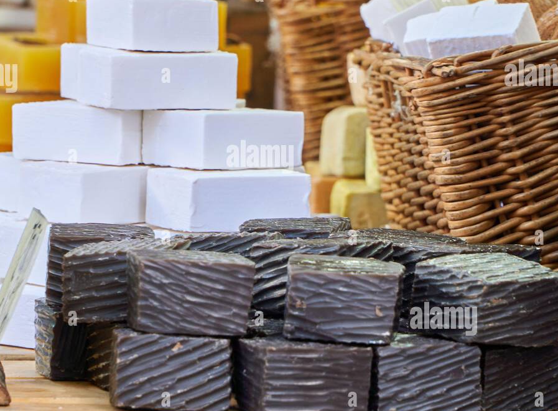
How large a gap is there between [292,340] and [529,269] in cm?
42

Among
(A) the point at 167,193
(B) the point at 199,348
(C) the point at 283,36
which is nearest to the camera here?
(B) the point at 199,348

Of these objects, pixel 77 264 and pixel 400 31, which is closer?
pixel 77 264

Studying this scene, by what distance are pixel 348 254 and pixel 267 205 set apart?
359 millimetres

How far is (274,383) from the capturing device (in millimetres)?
1713

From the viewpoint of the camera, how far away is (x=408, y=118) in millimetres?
2457

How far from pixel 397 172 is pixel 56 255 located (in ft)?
3.06

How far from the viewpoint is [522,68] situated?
2.17m

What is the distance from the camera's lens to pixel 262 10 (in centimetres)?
437

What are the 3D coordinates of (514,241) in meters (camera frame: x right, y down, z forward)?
(0.48, 0.07, 2.29)

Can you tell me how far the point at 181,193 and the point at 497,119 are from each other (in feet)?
2.10

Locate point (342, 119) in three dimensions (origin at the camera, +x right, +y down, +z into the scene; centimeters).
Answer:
(17, -23, 308)

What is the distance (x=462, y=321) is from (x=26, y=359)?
34.3 inches

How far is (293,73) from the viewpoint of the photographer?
3.39 meters

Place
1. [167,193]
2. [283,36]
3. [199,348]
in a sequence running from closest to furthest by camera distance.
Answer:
[199,348]
[167,193]
[283,36]

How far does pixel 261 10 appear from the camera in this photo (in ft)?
14.3

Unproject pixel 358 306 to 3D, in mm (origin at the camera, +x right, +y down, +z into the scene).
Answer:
(122, 155, 1727)

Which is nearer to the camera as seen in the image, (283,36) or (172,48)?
(172,48)

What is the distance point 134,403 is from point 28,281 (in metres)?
0.59

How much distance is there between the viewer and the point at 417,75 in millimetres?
2347

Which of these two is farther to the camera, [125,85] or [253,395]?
[125,85]

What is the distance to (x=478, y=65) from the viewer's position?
2190mm

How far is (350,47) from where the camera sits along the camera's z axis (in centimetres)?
327
